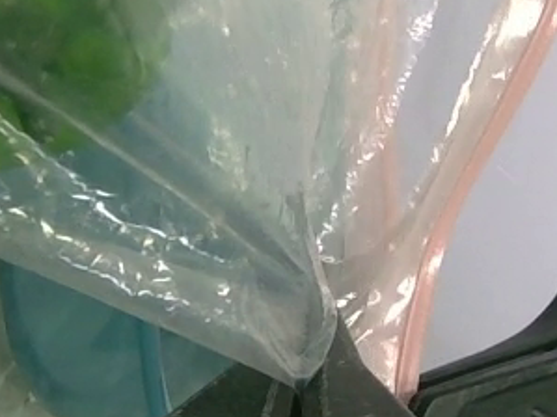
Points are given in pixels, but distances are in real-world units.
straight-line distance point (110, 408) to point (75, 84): 6.7 inches
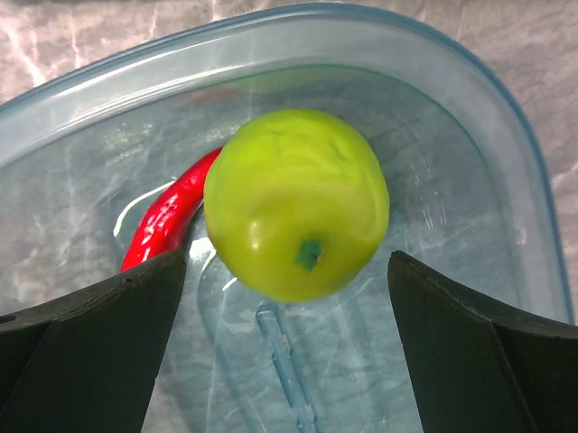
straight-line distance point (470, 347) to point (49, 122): 9.3 inches
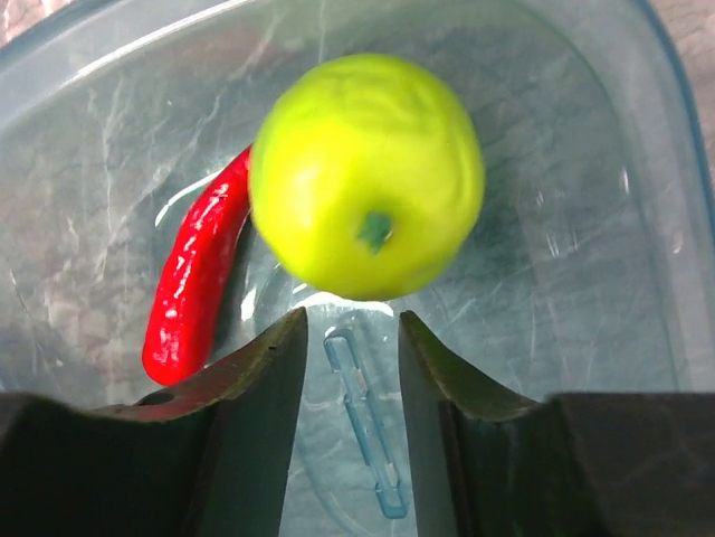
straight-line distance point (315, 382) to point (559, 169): 6.0 inches
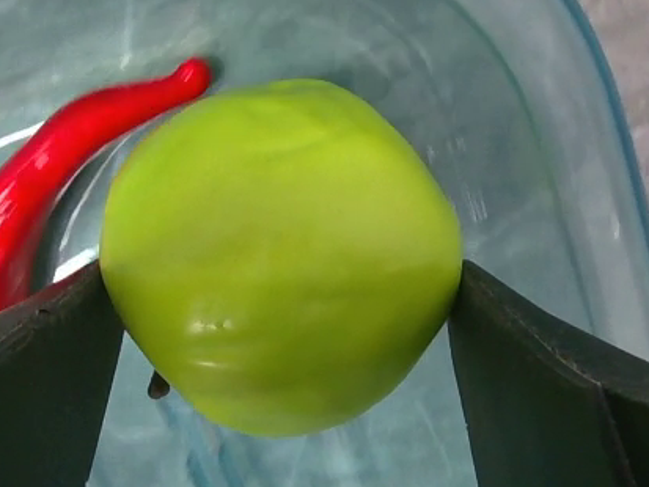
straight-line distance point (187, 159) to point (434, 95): 3.6 inches
